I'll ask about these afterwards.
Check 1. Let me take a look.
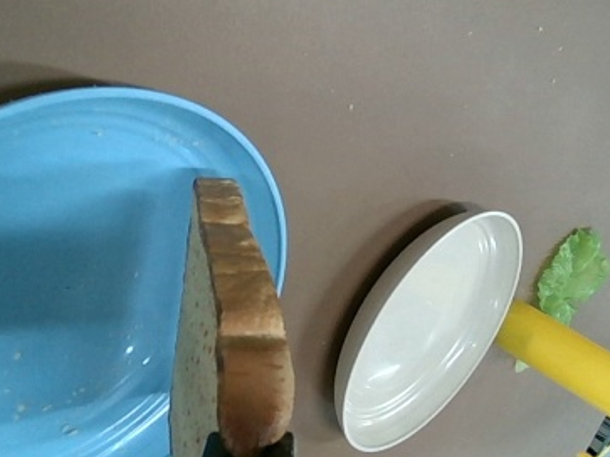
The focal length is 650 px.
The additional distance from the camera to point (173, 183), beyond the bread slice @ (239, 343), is 0.139 m.
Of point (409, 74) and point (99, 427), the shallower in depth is point (99, 427).
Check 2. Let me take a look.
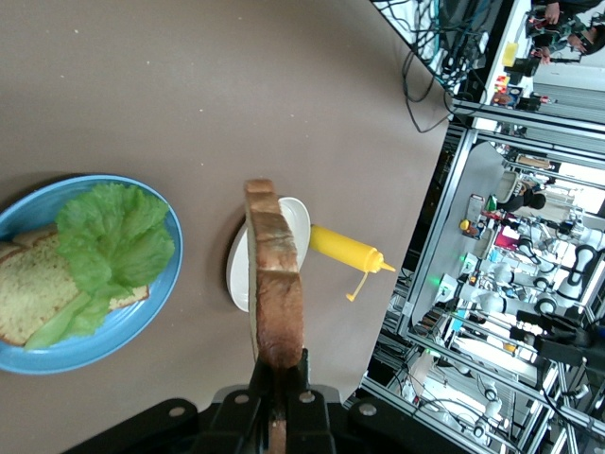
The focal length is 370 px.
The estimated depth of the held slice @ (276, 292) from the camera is 0.139 m.
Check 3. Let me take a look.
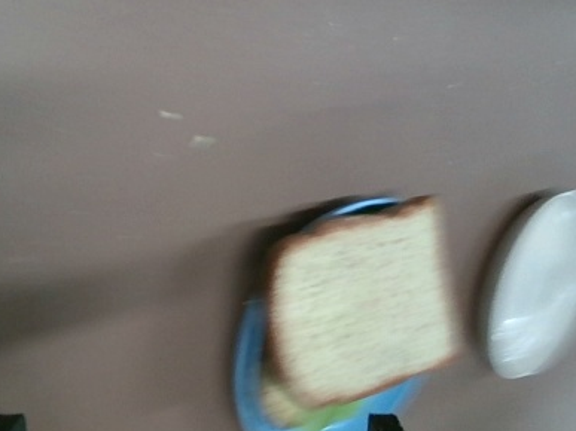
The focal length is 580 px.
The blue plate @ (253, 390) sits 0.379 m from the camera.
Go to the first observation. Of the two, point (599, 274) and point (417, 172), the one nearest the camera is point (417, 172).
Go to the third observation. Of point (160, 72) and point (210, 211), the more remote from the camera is point (210, 211).
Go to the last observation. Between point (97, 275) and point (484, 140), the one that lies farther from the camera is point (484, 140).
